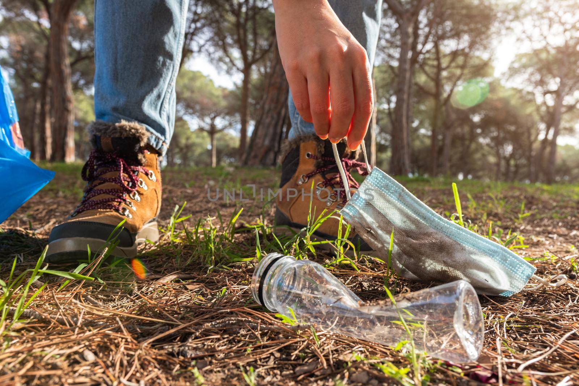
How far is the face mask ear loop at (x=341, y=171) from where the picture was taken, in cm? Round it.
~36 cm
Not the length, the width: how wide is the hiking boot at (x=112, y=195), in cm? Round it.
~10 cm
What's the distance to the hiking boot at (x=112, y=195) from the camera position, in cm? Round it.
~46 cm
how big is the crushed plastic bottle at (x=373, y=321) lengthwise
Answer in cm. Round it.
~17 cm
At what distance from the camera does the crushed plastic bottle at (x=373, y=321) appear, in cm? Round it.
~30 cm
